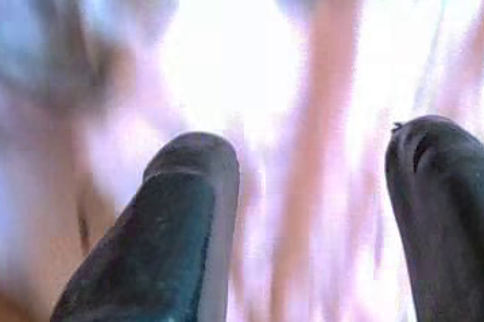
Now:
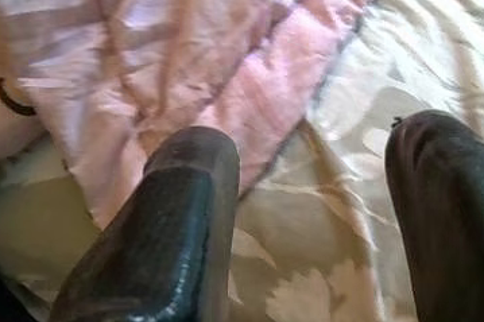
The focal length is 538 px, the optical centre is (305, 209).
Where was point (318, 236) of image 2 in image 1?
out of view
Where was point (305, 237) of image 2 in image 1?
out of view
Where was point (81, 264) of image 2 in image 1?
on the gripper
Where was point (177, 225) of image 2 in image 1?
on the gripper
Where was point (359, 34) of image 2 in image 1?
hidden
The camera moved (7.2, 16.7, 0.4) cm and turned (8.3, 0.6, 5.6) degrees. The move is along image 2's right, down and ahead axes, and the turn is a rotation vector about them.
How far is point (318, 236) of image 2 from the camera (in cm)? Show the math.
Same point in image 1: out of view, so can't triangulate
Depth ≈ 28.5 cm
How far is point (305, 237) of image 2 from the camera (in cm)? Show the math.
Same point in image 1: out of view, so can't triangulate
Depth ≈ 28.6 cm
